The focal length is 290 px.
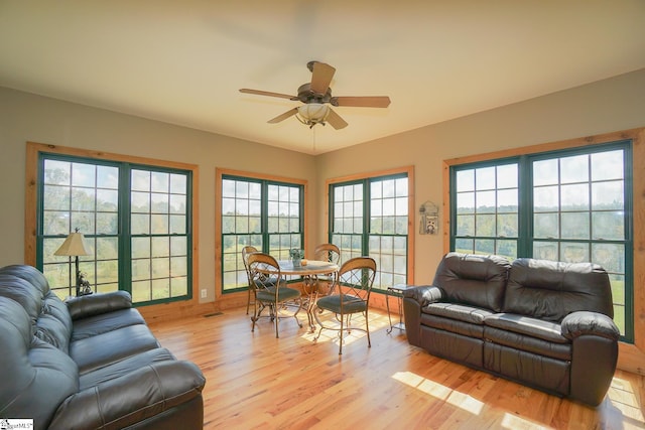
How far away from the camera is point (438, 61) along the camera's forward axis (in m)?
2.73

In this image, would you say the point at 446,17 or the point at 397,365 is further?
the point at 397,365

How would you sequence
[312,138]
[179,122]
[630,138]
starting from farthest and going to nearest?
[312,138] → [179,122] → [630,138]

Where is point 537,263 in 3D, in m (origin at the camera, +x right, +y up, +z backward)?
(2.26, -0.51, -3.10)

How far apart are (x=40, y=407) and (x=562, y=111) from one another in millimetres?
4732

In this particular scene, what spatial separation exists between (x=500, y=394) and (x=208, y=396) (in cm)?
243

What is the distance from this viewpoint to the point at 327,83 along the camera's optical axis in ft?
8.02

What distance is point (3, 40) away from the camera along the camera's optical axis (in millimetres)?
2412

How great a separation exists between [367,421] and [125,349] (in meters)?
1.79

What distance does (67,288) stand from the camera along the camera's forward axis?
3650mm

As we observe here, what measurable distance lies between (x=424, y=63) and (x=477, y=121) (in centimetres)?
166

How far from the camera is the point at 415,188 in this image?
464 cm

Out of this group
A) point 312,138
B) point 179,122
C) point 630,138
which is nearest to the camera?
point 630,138

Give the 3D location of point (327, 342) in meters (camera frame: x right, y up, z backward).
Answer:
(0.05, -1.53, -3.52)

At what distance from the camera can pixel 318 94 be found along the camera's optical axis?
8.61ft

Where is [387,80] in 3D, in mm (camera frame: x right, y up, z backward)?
(680, 1412, -3082)

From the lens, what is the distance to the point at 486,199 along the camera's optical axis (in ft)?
13.0

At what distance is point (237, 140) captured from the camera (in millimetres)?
5102

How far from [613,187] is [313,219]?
454cm

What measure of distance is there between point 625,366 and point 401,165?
3431 mm

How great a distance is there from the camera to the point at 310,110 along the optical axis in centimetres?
271

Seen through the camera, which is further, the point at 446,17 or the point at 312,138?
the point at 312,138

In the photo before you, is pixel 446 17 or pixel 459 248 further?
pixel 459 248
